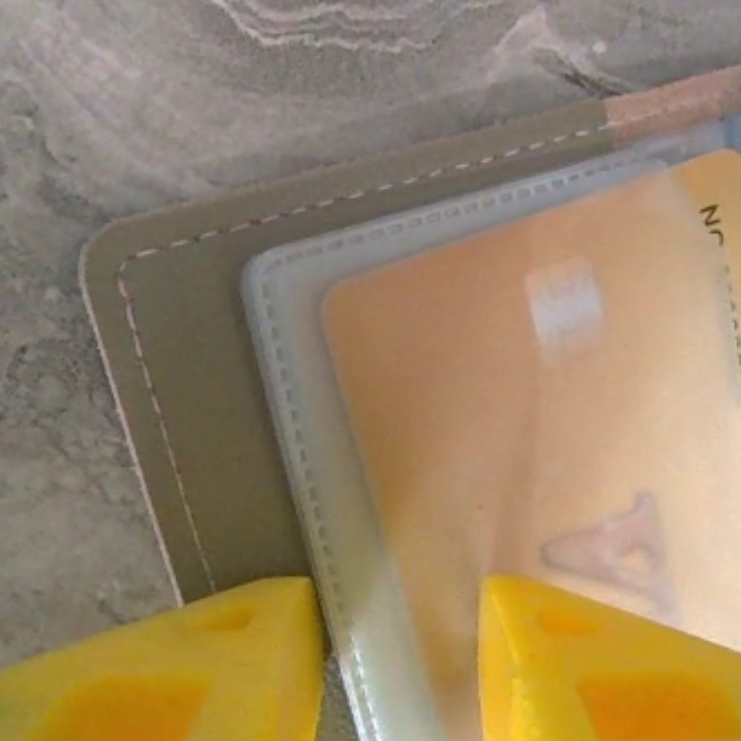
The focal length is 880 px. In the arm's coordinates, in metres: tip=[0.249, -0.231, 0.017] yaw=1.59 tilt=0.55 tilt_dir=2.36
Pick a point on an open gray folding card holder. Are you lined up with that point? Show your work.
Open gray folding card holder: pixel (179, 408)
Where the gripper would land: (387, 622)
Error right in the picture ≈ -0.021 m
Error up in the picture ≈ 0.023 m
Picture right, in the arm's axes = (cos(yaw), sin(yaw)) = (cos(1.59), sin(1.59)) = (-0.019, 1.000)
Picture up, in the arm's axes = (-sin(yaw), cos(yaw)) = (-1.000, -0.019)
Move = error right × picture right + error up × picture up = -0.021 × (-0.019, 1.000) + 0.023 × (-1.000, -0.019) = (-0.023, -0.021) m
Goal = tip + move = (0.249, -0.231) + (-0.023, -0.021) = (0.226, -0.252) m
Distance to move = √((-0.023)² + (-0.021)²) = 0.031 m
Lined up (within 0.02 m)? 0.031 ≥ 0.02, so no
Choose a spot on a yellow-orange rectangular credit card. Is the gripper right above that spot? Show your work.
Yellow-orange rectangular credit card: pixel (546, 452)
Where the gripper would land: (387, 622)
Error right in the picture ≈ 0.019 m
Error up in the picture ≈ 0.017 m
Picture right, in the arm's axes = (cos(yaw), sin(yaw)) = (cos(1.59), sin(1.59)) = (-0.019, 1.000)
Picture up, in the arm's axes = (-sin(yaw), cos(yaw)) = (-1.000, -0.019)
Move = error right × picture right + error up × picture up = 0.019 × (-0.019, 1.000) + 0.017 × (-1.000, -0.019) = (-0.017, 0.019) m
Goal = tip + move = (0.249, -0.231) + (-0.017, 0.019) = (0.232, -0.212) m
Distance to move = √((-0.017)² + 0.019²) = 0.025 m
Lined up (within 0.02 m)? 0.025 ≥ 0.02, so no
